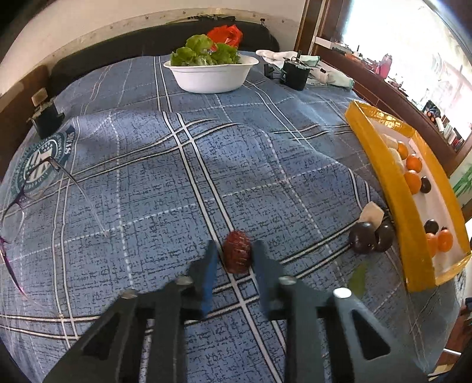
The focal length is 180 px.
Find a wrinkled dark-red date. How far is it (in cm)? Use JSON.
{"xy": [236, 251], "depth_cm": 11.4}
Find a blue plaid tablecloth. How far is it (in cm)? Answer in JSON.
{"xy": [147, 183], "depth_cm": 15.2}
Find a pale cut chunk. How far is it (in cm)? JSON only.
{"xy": [372, 214], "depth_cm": 13.5}
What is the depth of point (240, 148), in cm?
16.9
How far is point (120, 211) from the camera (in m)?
0.13
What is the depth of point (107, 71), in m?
0.32
